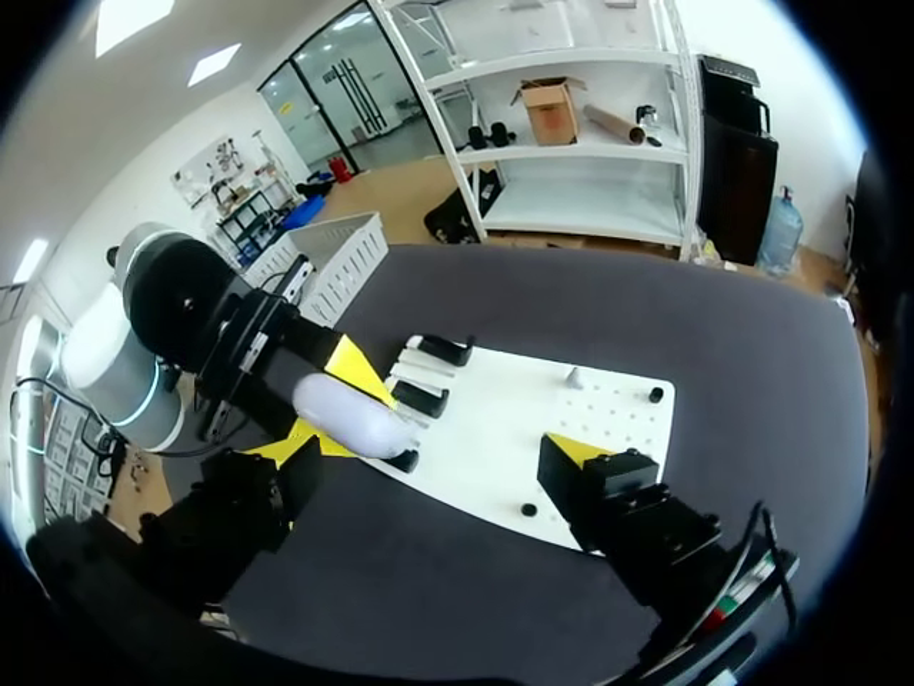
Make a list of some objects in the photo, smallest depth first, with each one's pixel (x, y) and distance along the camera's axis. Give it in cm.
- white pegboard: [479, 459], 24.6 cm
- white plastic basket: [343, 253], 44.6 cm
- cardboard tube: [627, 130], 80.9 cm
- cardboard box: [549, 102], 82.5 cm
- white metal shelf: [593, 140], 94.2 cm
- white metal shelf: [646, 212], 117.3 cm
- cardboard box: [513, 239], 158.5 cm
- black bag: [450, 222], 169.6 cm

